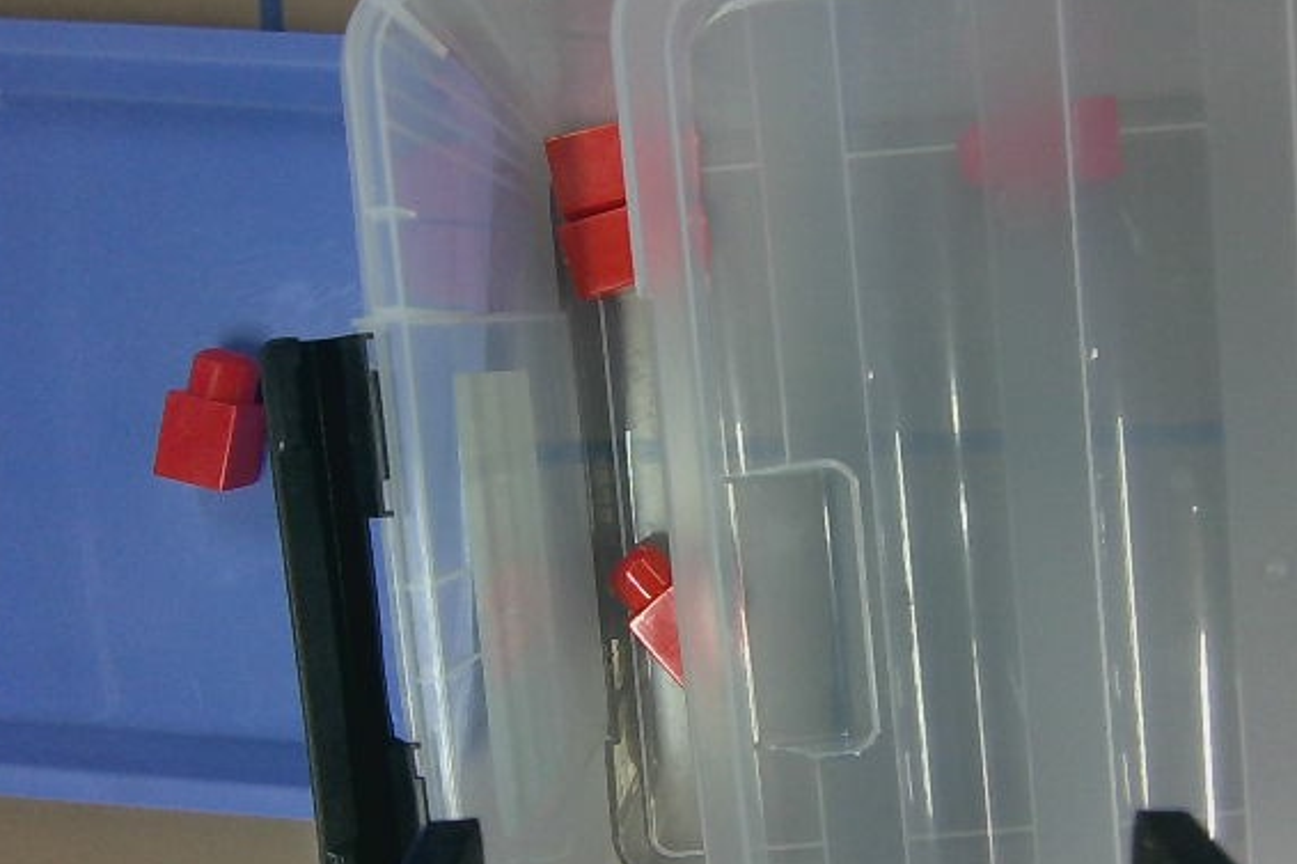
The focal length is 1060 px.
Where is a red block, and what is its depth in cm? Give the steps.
Position in the image: (211, 441)
Endpoints: (203, 487), (228, 352)
Apparent span = √((228 - 203)² + (487 - 352)²) = 137 px
Real span ≈ 5.8 cm
Distance from the camera = focal length × real span / apparent span = 1060 × 5.8 / 137 = 44.9 cm
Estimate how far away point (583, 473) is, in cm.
46.8
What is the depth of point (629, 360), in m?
0.464
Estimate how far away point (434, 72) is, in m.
0.321
